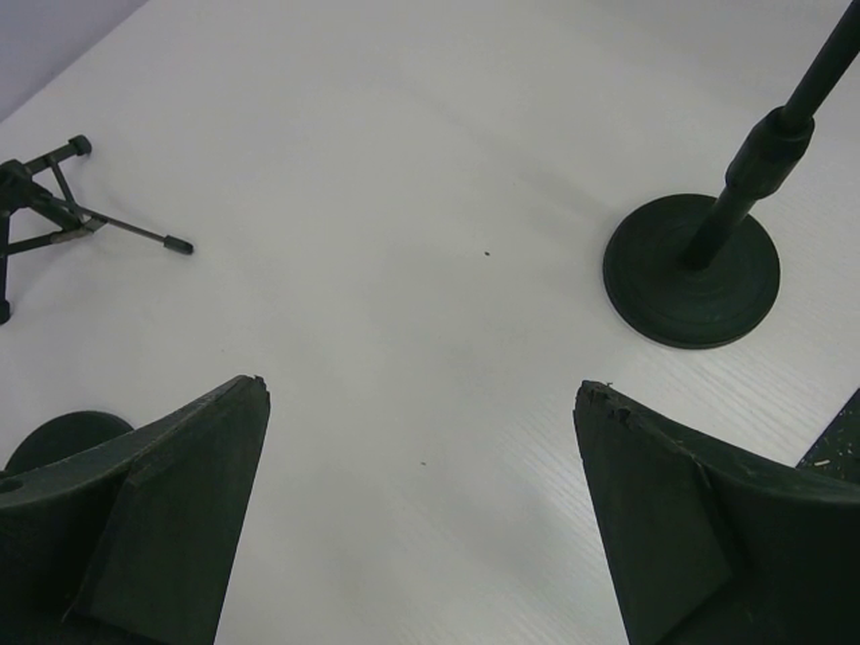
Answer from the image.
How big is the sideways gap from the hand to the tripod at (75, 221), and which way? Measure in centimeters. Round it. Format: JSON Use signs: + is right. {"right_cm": -28}
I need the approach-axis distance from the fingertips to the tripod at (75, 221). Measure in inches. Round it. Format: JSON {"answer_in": 10}
